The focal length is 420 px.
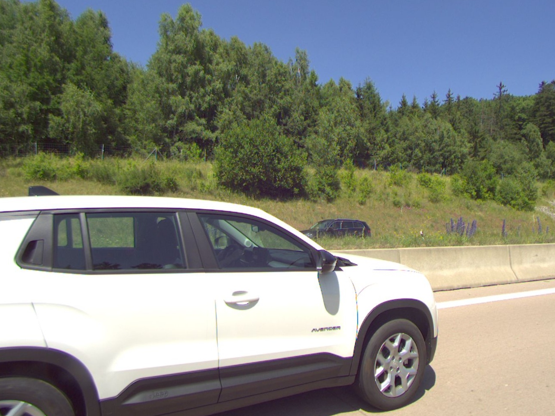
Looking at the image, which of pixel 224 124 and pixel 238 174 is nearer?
pixel 238 174

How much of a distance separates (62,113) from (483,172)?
5120 centimetres

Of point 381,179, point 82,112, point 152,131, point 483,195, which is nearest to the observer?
point 82,112

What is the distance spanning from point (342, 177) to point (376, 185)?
16.8ft

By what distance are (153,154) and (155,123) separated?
5.22m

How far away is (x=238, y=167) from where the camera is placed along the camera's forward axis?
38295 millimetres

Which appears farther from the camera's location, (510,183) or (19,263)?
(510,183)

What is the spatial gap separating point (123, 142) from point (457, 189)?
140 feet

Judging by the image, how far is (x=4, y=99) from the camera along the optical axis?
34912mm

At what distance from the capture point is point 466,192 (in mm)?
53629

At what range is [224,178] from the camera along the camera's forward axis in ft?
125

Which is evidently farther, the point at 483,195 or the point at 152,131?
the point at 483,195

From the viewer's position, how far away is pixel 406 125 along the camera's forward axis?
6826 centimetres

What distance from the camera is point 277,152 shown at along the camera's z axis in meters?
38.8

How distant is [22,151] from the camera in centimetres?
3596

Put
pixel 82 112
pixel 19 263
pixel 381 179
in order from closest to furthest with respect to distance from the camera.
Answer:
pixel 19 263 < pixel 82 112 < pixel 381 179

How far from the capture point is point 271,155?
1523 inches

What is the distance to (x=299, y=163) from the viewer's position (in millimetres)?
40598

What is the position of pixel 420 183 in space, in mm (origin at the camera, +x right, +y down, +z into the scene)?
(18468, -3018, 54544)

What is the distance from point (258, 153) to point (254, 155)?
0.95 m

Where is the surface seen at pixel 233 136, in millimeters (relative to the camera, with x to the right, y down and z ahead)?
(-3890, -6225, 38146)

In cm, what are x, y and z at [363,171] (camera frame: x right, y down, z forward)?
(1095, -450, 5408)

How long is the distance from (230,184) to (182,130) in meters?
11.5
